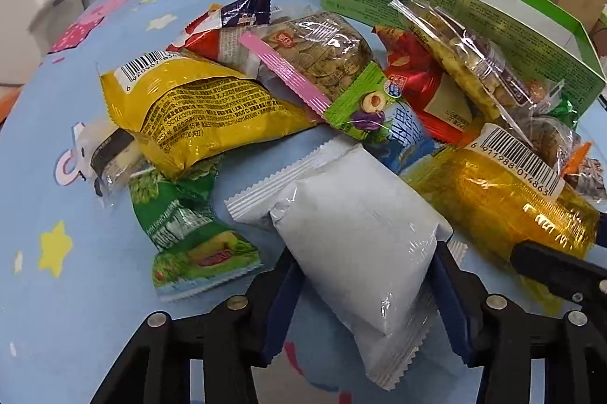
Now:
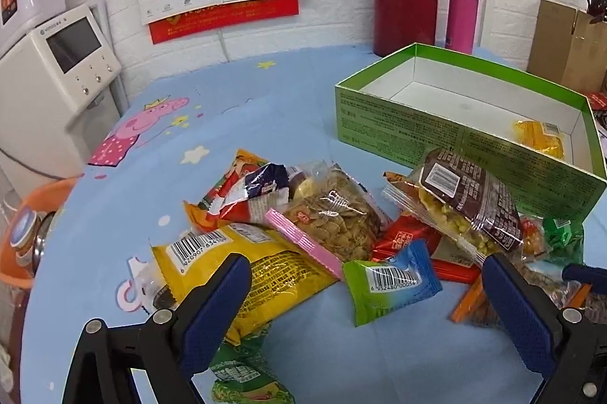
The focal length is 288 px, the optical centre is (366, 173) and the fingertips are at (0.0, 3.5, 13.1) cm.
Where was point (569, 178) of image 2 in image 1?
[569, 69]
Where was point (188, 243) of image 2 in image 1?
[143, 59]
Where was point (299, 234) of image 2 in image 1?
[277, 61]
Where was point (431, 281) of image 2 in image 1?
[425, 134]
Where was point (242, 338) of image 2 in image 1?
[188, 167]
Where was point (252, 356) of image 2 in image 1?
[200, 204]
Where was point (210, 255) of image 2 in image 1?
[166, 65]
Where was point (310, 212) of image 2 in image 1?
[294, 34]
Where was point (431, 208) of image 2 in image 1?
[439, 39]
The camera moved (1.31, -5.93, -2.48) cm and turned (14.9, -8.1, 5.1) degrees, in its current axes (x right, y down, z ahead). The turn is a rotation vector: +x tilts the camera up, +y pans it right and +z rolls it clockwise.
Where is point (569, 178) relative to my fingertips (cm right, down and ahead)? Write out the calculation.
In image 1: (569, 69)
Lens distortion: too large to triangulate
Estimated depth: about 19.6 cm
Right of the camera: about 16.9 cm
Down from the camera: about 0.4 cm
Offset = (right, down, depth) - fingertips = (16.9, 0.4, 19.6) - (0.0, 3.5, 13.1) = (16.9, -3.1, 6.5) cm
Between the fingers? no
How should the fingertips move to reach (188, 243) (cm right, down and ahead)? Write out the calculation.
In image 1: (143, 59)
Lens distortion: too large to triangulate
Estimated depth: about 14.7 cm
Right of the camera: about -10.8 cm
Down from the camera: about 4.3 cm
Offset = (right, down, depth) - fingertips = (-10.8, 4.3, 14.7) - (0.0, 3.5, 13.1) = (-10.8, 0.8, 1.6) cm
Between the fingers? no
